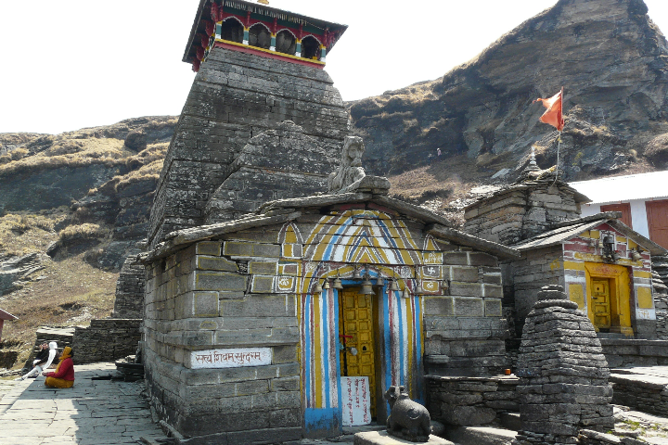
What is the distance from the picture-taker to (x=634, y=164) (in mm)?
34625

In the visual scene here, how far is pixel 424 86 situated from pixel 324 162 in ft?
151

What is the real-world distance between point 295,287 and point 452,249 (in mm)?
2986

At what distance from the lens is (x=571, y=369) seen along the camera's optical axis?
19.9 feet

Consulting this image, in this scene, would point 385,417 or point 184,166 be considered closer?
point 385,417

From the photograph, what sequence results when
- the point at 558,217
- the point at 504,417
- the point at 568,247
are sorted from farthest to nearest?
1. the point at 558,217
2. the point at 568,247
3. the point at 504,417

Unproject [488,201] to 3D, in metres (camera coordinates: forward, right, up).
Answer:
(13.80, 4.33, 0.58)

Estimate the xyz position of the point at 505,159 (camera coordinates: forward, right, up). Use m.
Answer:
(41.28, 14.35, 5.25)

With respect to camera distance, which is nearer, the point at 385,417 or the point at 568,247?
the point at 385,417

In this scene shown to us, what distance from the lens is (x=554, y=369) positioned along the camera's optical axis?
241 inches

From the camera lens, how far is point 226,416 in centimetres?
679

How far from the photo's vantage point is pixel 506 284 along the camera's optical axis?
12.1m

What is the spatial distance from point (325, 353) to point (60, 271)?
3155 centimetres

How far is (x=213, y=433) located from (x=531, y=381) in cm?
427

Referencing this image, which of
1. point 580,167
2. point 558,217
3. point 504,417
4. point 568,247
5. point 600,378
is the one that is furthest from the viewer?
point 580,167

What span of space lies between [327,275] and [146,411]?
4720 millimetres

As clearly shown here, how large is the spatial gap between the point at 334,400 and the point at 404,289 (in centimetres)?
211

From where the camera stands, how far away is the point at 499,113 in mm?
45438

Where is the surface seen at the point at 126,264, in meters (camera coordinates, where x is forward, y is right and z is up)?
(19.28, -8.12, -1.65)

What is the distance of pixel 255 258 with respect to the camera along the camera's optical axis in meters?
7.41

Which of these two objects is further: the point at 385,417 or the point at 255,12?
the point at 255,12

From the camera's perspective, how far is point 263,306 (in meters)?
7.35

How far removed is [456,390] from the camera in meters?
7.64
